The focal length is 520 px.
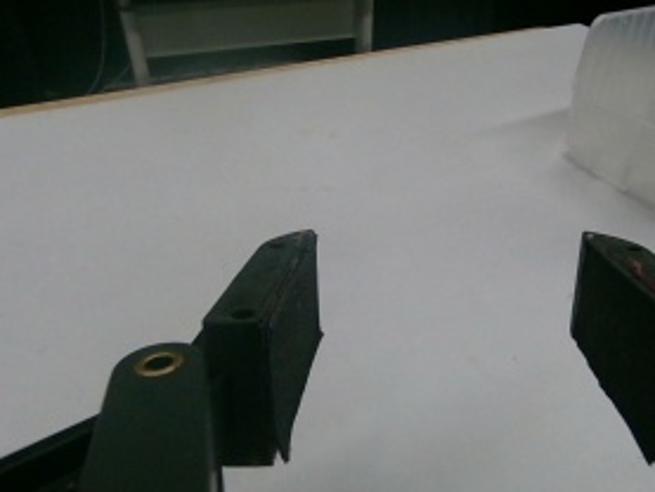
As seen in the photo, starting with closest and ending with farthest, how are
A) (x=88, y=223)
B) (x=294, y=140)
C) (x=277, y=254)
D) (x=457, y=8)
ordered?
(x=277, y=254) < (x=88, y=223) < (x=294, y=140) < (x=457, y=8)

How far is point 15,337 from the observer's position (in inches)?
9.39

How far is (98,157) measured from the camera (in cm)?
35.1

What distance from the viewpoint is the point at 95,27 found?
150.9 cm

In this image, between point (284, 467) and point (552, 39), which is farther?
point (552, 39)

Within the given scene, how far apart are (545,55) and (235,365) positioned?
536mm

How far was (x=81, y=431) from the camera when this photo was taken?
0.07 metres

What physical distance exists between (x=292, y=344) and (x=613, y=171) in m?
0.31

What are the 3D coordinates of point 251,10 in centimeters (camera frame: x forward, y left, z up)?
(159.3, 22.4, 71.5)

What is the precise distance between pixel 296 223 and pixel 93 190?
0.407 feet

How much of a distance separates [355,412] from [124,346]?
104 millimetres

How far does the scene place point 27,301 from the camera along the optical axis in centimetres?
25.4

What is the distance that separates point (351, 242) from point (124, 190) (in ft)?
0.47

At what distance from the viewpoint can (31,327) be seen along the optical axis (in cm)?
24.3

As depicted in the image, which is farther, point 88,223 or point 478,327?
point 88,223

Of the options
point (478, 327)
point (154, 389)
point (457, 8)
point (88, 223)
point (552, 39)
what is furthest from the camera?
point (457, 8)

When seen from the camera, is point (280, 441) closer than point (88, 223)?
Yes

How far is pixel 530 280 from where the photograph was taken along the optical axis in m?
0.26

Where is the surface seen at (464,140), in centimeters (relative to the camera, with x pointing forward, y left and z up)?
(36.7, -10.1, 7.7)

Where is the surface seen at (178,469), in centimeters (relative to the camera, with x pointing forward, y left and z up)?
(5.3, 1.5, -2.2)

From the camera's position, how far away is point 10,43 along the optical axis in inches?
54.64

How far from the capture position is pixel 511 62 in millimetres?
487

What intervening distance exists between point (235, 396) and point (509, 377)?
16.7 cm
